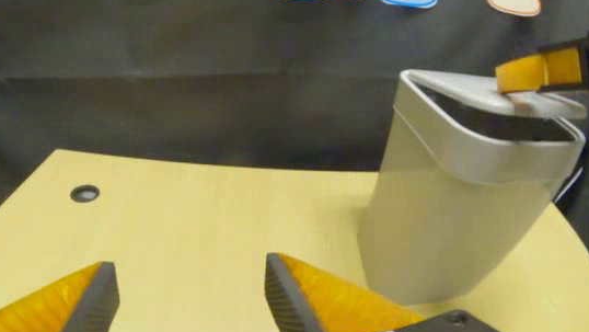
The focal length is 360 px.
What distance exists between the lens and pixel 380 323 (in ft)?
0.357

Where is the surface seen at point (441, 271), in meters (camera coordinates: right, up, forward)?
(0.199, -0.156, 0.411)

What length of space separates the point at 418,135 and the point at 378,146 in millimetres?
425

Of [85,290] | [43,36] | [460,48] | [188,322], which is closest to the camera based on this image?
[85,290]

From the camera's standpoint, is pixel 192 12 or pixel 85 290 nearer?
pixel 85 290

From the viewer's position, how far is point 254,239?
1.948 ft

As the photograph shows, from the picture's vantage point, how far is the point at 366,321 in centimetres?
11.0

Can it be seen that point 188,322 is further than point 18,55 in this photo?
No

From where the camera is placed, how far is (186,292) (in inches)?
18.54

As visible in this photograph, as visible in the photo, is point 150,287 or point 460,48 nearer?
point 150,287

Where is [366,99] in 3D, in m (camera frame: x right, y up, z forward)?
(0.164, 0.158, 0.758)

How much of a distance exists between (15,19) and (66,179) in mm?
438

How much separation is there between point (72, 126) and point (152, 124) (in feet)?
0.658

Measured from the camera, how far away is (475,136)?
31.1 centimetres

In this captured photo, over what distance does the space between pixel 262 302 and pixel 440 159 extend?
32.2cm

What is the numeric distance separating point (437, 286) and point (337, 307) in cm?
38.7

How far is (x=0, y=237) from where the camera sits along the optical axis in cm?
44.6

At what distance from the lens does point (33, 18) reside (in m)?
0.530

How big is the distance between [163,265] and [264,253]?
16.3 centimetres

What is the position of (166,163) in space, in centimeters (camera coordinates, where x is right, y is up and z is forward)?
(-28.8, 0.2, 76.0)

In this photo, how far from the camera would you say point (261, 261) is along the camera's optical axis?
55.1cm

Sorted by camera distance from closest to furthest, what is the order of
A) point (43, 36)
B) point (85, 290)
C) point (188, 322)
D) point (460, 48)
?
1. point (85, 290)
2. point (188, 322)
3. point (43, 36)
4. point (460, 48)

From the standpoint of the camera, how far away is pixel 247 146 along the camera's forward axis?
774 millimetres
